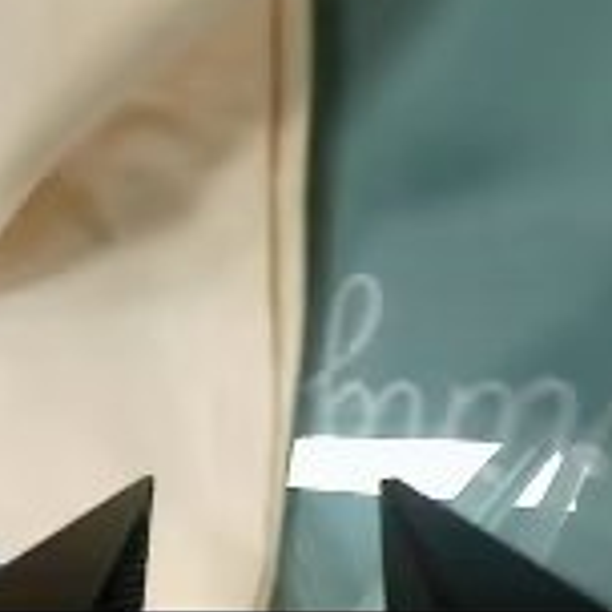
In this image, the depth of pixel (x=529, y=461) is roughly 168 mm.
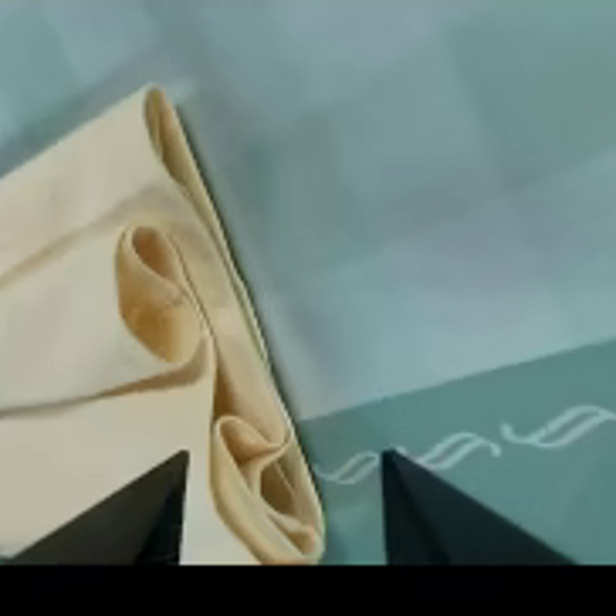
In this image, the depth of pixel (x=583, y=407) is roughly 206 mm.
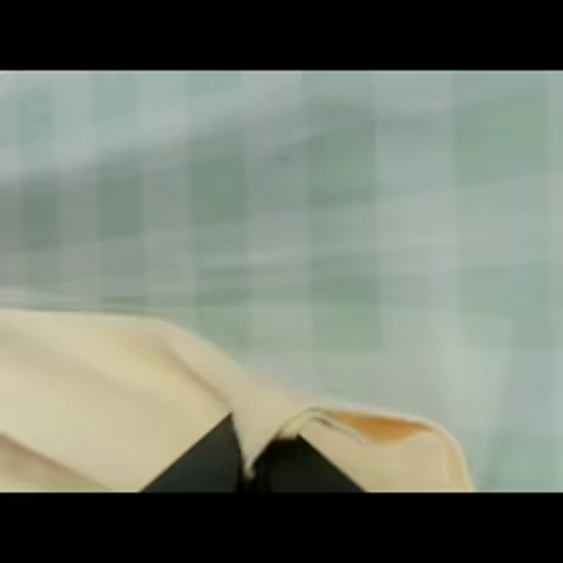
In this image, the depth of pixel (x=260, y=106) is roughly 342 mm.
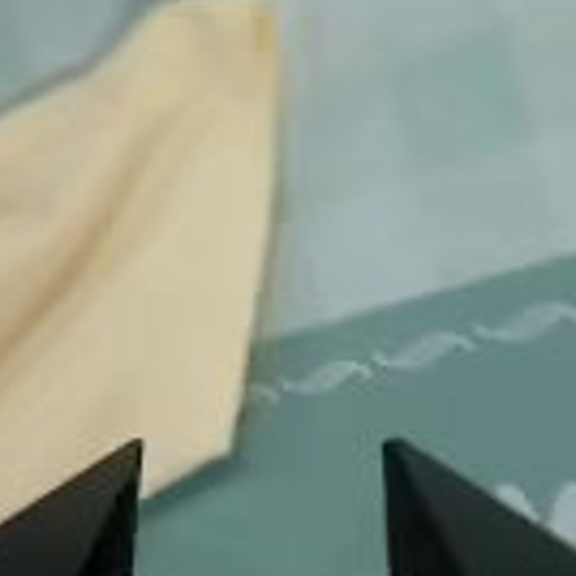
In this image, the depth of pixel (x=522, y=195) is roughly 325 mm.
